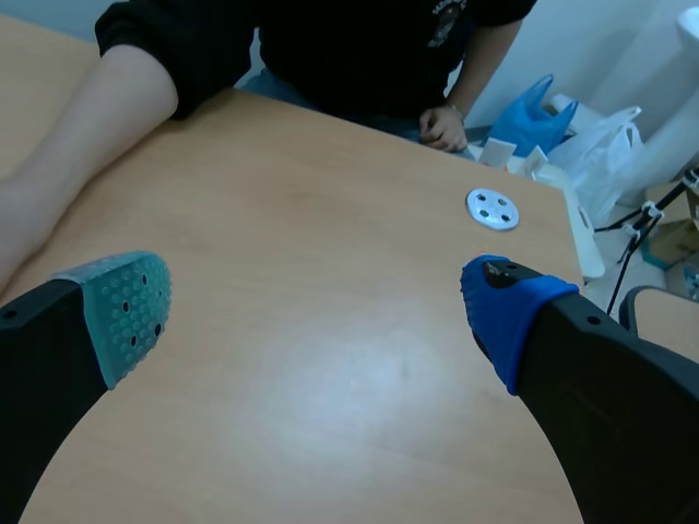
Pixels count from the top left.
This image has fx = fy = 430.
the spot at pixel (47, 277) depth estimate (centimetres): 37
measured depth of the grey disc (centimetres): 56
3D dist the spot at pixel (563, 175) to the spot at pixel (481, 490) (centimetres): 155
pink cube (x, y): pink cube not visible
